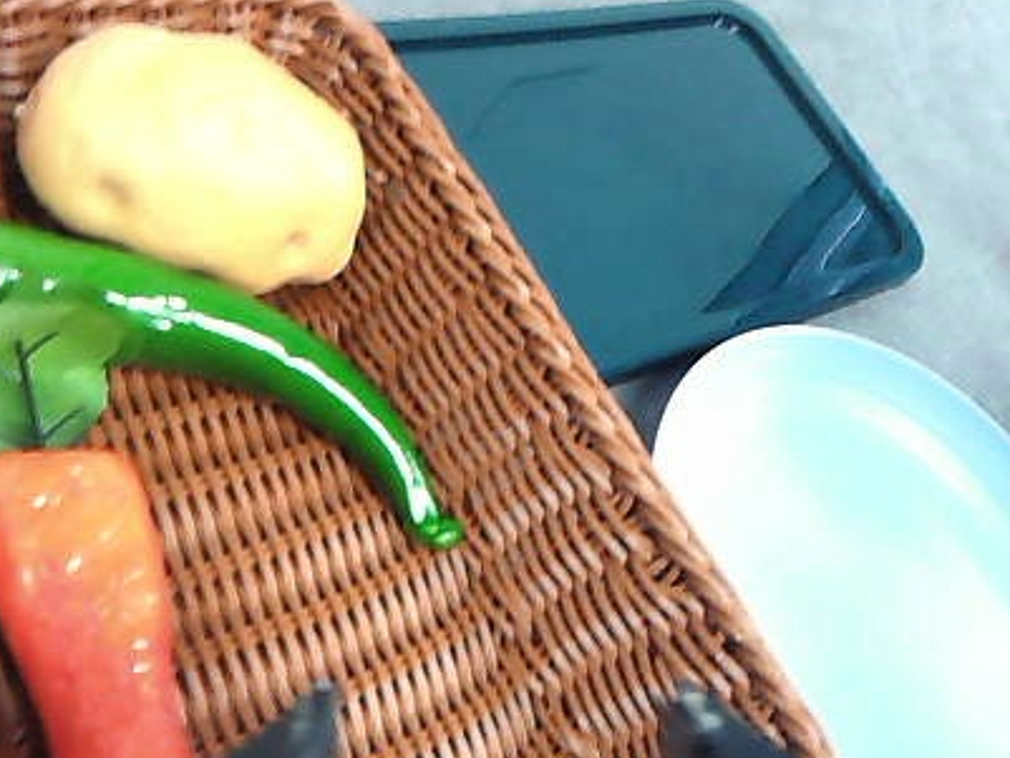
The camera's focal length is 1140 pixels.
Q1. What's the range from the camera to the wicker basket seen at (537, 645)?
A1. Somewhere near 32.1 cm.

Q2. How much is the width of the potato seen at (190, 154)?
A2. Approximately 6.1 cm.

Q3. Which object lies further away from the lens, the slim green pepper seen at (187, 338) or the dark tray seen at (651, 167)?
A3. The dark tray lies farther out.

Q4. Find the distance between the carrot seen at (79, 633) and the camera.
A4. It's 24.3 cm away.

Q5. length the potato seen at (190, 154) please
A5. It's 8.9 cm long.

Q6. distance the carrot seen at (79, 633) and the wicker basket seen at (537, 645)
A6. Just about 12.7 cm.

